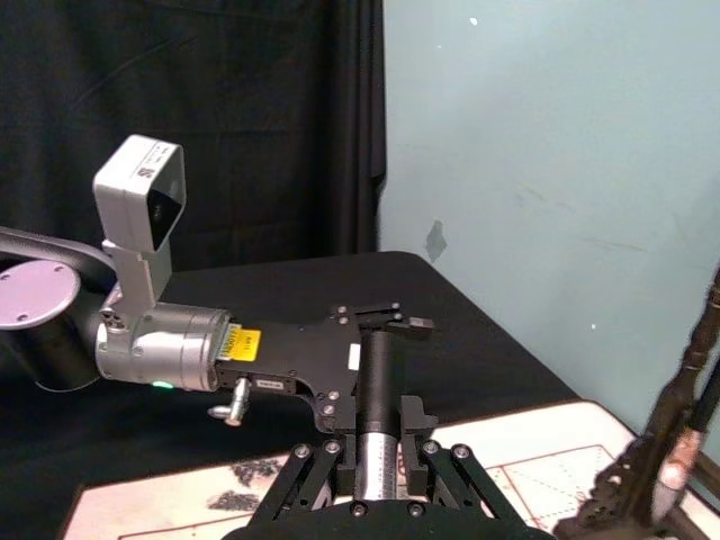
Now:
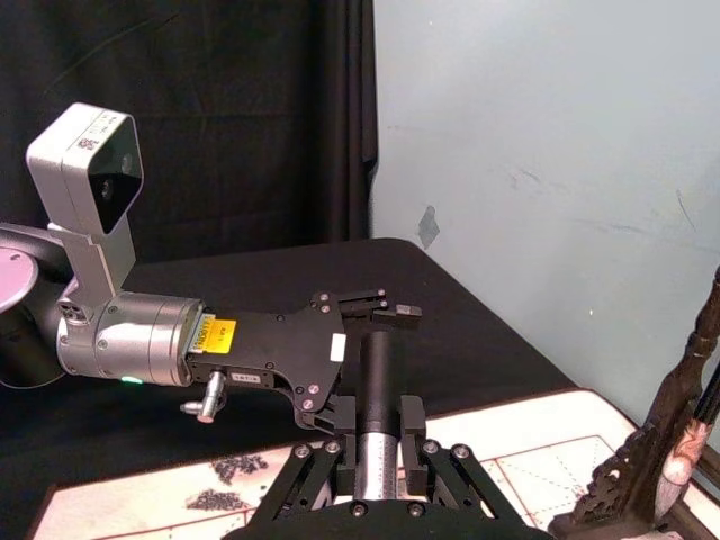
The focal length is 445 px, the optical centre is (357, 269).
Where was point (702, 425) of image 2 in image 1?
[695, 433]
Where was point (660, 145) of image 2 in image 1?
[658, 170]
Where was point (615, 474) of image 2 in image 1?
[617, 480]
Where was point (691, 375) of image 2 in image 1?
[686, 386]
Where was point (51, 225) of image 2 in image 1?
[105, 242]
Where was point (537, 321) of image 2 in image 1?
[541, 334]
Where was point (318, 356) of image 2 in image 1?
[337, 364]
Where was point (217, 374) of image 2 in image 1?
[243, 380]
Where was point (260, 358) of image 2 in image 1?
[283, 366]
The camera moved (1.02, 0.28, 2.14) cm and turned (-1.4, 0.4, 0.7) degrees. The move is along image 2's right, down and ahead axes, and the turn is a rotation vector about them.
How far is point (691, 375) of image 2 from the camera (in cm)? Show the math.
Match in image 1: (686, 386)
Lens distortion: small
Corrected for the turn = (686, 386) rotated by (1.4, -0.4, -0.7) degrees = (681, 370)
Disparity in x = 681 - 691 = -10 px
Pixels from centre = 681 - 357 = 324 px
Depth = (focal length · move right - pixels from centre · move ahead) / disparity = (445 · 1.02 - 324 · 2.14) / (-10) = (453.9 - 693.36) / (-10) = -239.46 / (-10) = 23.9 cm
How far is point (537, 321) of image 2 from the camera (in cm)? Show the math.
Match in image 1: (541, 334)
Lens distortion: small
Corrected for the turn = (541, 334) rotated by (1.4, -0.4, -0.7) degrees = (538, 321)
Disparity in x = 538 - 537 = 1 px, too small to triangulate
Estimated depth ≈ 49.8 cm
